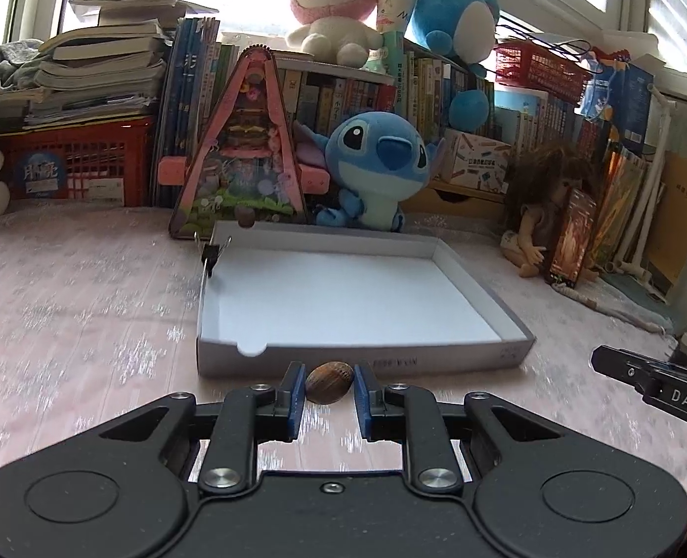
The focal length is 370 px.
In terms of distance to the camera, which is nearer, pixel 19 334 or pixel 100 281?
pixel 19 334

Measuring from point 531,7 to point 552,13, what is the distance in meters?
0.07

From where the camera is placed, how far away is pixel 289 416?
0.315ft

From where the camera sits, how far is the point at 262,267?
0.40m

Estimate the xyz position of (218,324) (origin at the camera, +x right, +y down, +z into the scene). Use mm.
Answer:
(-103, 38, 293)

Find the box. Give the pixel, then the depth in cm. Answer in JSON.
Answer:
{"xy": [366, 355], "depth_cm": 26.5}

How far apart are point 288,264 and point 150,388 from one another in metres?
0.23

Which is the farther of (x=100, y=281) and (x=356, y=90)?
(x=356, y=90)

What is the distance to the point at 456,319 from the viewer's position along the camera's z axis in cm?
38.3

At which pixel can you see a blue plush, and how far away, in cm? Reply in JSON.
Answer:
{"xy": [374, 168], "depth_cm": 45.1}

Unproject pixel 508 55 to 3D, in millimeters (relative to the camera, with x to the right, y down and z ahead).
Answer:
(342, -460, 602)

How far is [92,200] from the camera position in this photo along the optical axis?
1.476 feet

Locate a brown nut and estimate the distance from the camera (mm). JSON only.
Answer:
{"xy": [328, 389], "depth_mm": 148}

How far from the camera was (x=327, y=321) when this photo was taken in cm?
33.7

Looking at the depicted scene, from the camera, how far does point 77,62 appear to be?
1.122 ft

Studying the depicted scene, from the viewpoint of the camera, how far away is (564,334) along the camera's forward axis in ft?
1.32

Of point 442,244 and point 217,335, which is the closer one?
point 217,335

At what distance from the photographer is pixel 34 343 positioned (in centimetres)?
21.8

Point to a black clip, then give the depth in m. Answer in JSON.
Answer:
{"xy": [210, 256], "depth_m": 0.332}

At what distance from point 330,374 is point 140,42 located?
0.48 m

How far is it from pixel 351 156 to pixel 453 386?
0.30m

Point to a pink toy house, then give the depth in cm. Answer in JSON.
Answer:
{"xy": [246, 153], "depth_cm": 42.2}
